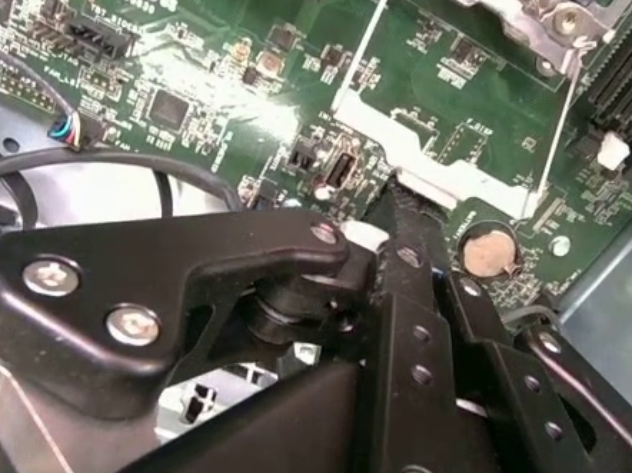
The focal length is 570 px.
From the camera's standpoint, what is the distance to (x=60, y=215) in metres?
0.232

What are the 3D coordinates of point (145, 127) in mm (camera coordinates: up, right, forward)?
(36, -57, 197)

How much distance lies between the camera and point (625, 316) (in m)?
0.208

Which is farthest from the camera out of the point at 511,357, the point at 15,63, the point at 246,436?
the point at 15,63

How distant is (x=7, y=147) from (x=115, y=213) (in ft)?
0.141

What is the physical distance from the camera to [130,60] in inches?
7.32

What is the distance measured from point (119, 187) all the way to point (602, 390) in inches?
7.17

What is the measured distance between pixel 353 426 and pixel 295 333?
4.1 centimetres

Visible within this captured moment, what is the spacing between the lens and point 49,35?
184 mm

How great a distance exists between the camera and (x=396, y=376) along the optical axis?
78mm

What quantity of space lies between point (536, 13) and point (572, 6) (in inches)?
0.40

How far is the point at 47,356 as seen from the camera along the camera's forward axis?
6.7 cm

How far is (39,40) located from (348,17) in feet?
0.316

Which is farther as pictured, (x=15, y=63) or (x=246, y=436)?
(x=15, y=63)

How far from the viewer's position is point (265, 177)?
0.202 metres

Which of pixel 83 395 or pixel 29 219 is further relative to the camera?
pixel 29 219

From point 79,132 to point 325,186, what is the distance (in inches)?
3.04

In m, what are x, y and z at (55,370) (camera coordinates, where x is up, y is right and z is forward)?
(-0.015, -0.030, 0.067)

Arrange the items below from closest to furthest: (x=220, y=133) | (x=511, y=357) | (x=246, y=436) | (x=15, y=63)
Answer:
1. (x=246, y=436)
2. (x=511, y=357)
3. (x=15, y=63)
4. (x=220, y=133)

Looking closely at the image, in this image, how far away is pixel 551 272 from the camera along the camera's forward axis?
213mm

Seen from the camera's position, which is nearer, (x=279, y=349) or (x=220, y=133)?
(x=279, y=349)

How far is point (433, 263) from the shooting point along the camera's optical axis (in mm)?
135

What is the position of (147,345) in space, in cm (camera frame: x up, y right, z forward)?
(-1.3, -2.0, 7.0)
